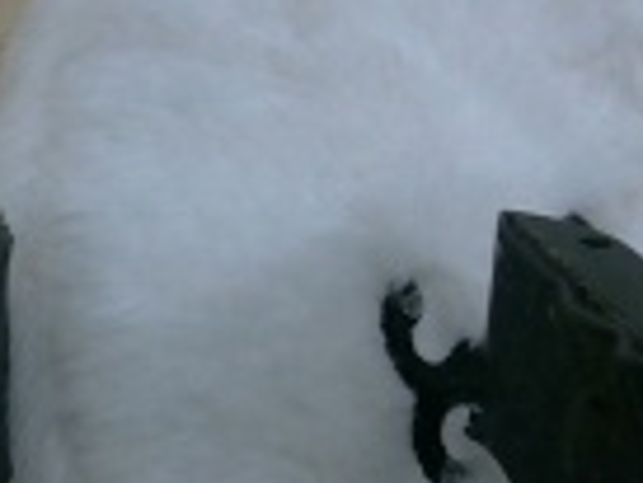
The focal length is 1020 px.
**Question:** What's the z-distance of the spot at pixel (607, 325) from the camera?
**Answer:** 8.3 cm

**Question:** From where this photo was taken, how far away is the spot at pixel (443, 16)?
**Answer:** 14.9 cm

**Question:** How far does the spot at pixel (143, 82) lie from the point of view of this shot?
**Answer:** 11.5 cm

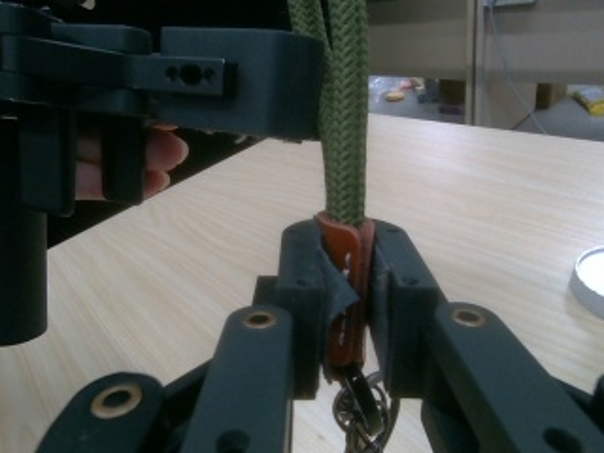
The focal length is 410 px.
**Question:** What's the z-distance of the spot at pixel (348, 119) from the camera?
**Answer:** 7.8 cm

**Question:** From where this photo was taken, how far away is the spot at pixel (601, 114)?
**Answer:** 183.3 cm

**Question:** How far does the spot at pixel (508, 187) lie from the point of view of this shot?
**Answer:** 37.6 cm

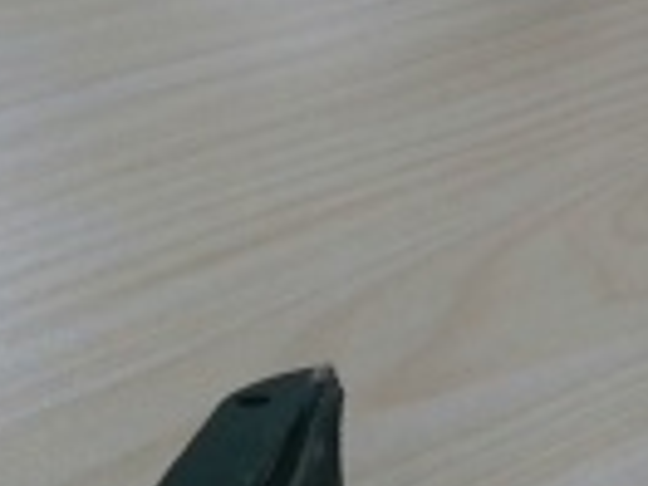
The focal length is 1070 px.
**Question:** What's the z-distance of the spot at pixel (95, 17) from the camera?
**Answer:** 30.3 cm

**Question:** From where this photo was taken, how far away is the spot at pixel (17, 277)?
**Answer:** 22.3 cm

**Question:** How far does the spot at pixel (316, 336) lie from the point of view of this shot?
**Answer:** 21.0 cm

